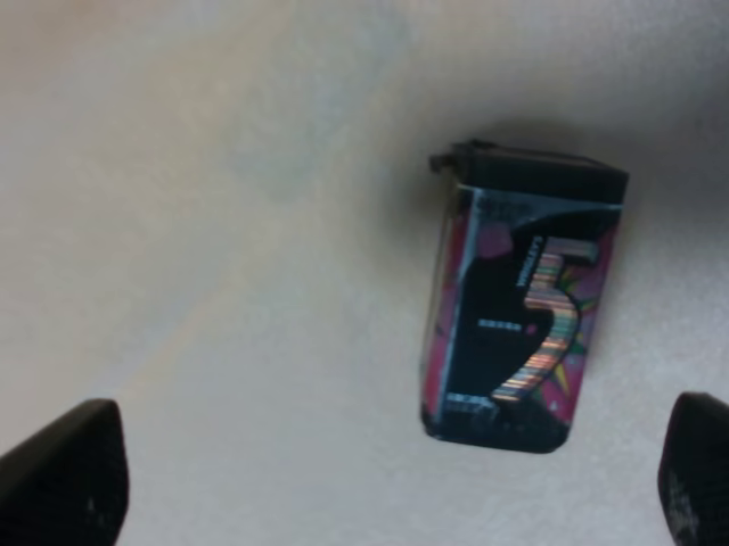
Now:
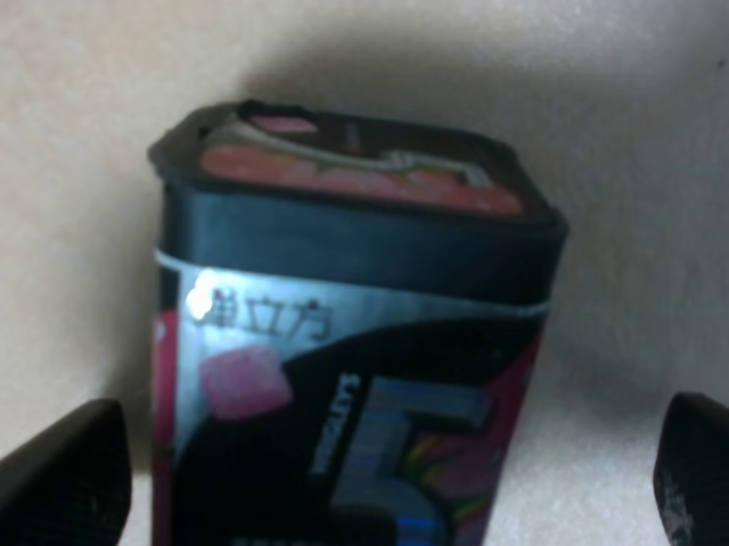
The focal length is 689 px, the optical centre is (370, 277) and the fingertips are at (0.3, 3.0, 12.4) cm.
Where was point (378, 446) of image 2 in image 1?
[548, 272]
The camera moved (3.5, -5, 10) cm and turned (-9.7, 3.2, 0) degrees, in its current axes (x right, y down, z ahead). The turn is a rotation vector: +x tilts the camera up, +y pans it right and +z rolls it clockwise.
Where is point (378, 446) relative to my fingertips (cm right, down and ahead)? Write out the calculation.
Match in image 1: (548, 272)
Lens distortion: small
Corrected for the turn = (548, 272) rotated by (9.7, -3.2, 0) degrees = (510, 155)
Shift in y = 155 - 446 = -291 px
Pixels from centre = 155 - 277 = -122 px
Depth = (focal length · move down - pixels from centre · move ahead) / shift = (689 · (-5) - (-122) · 10) / (-291) = (-3445 - (-1220)) / (-291) = -2225 / (-291) = 7.6 cm
Right of the camera = (x - centre x) · depth / focal length = (378 - 370) · 7.6 / 689 = 0.1 cm
Down from the camera = (y - centre y) · depth / focal length = (446 - 277) · 7.6 / 689 = 1.9 cm
Offset = (right, down, depth) - fingertips = (0.1, 1.9, 7.6) - (0.3, 3.0, 12.4) = (-0.2, -1.1, -4.8) cm
Would closing now pinch that exact spot? no
